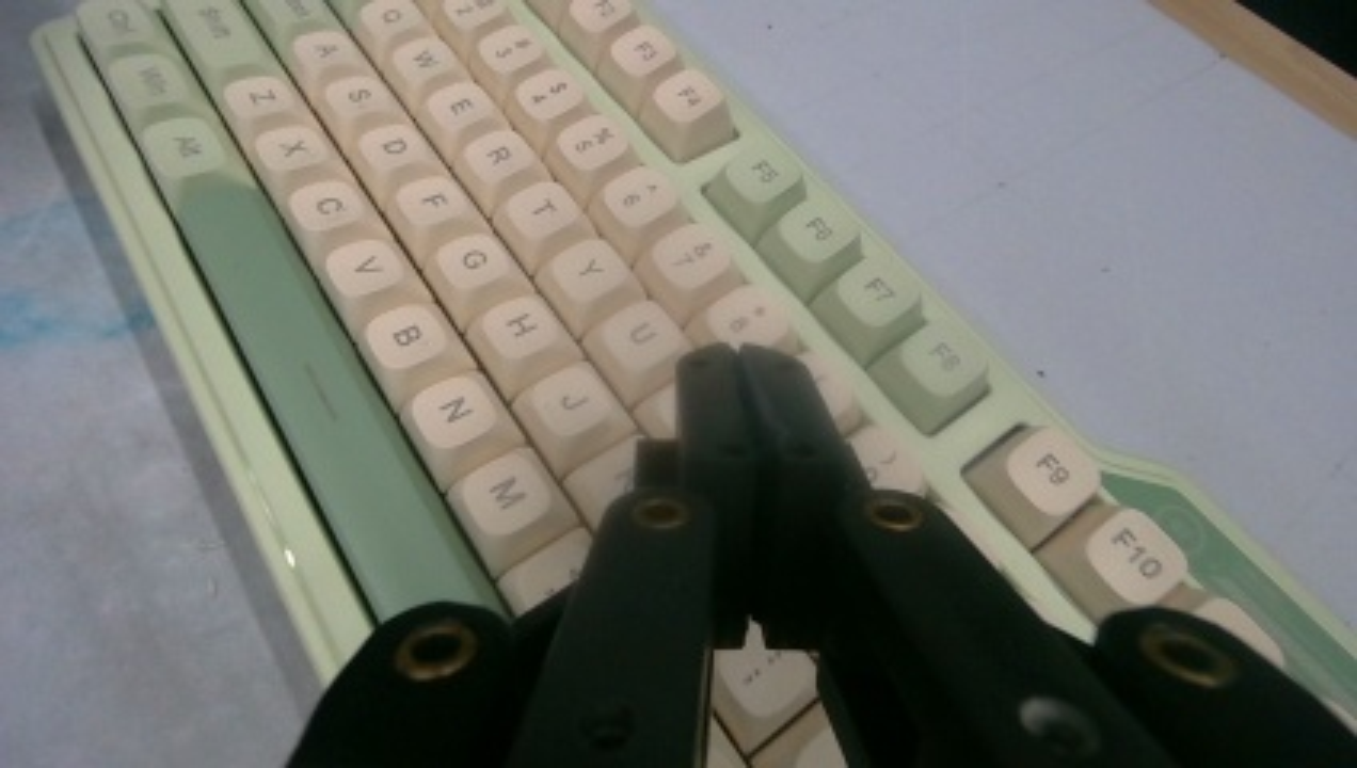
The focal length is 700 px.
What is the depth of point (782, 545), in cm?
7.9
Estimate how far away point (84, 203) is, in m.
0.17
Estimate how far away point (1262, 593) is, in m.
0.13
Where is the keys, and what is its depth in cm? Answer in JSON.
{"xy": [641, 344], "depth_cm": 13.7}
